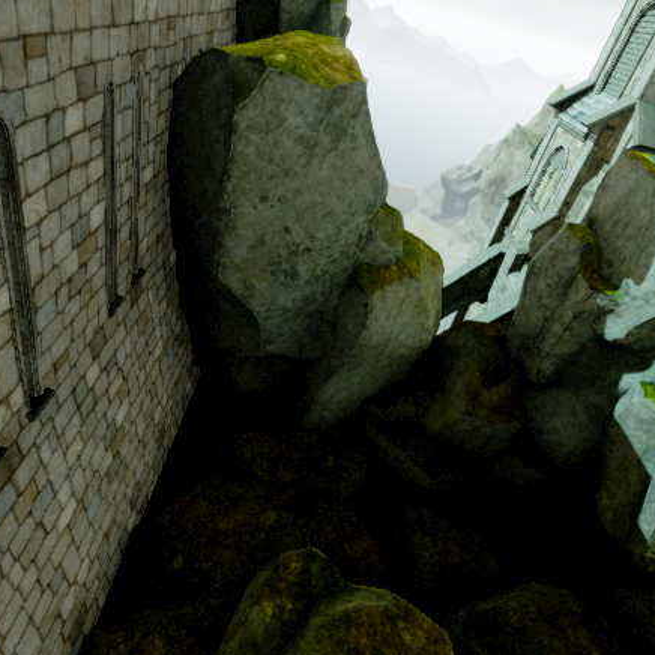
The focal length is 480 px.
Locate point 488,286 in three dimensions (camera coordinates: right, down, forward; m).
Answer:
(7.92, -2.11, 23.70)

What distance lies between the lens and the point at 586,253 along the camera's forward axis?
997cm

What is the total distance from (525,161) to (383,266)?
73.9 meters

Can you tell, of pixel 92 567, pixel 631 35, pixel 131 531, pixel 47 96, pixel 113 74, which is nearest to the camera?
pixel 47 96

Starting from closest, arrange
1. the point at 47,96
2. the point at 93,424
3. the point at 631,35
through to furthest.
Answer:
the point at 47,96
the point at 93,424
the point at 631,35

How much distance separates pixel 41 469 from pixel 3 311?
256cm

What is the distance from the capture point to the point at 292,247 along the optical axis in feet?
28.2

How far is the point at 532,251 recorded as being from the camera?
2251 centimetres

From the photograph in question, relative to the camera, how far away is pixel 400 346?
36.3ft

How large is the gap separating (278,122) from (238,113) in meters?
0.62

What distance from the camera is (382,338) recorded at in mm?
10368

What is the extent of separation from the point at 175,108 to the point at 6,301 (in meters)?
4.97

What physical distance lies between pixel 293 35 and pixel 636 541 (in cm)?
1152

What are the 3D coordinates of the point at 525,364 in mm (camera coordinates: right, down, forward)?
(4719, 837, 11663)

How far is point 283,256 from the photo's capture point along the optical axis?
863cm

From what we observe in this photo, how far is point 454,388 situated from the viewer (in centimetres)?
1197

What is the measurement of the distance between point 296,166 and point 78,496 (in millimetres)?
6178

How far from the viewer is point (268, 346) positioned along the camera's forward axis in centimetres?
1035

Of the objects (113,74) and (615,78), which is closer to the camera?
(113,74)

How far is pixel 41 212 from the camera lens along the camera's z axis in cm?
507

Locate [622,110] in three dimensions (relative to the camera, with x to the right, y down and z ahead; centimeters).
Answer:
(1157, -857, 1861)

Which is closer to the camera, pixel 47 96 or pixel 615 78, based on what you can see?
pixel 47 96

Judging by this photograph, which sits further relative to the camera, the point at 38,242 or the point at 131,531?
the point at 131,531
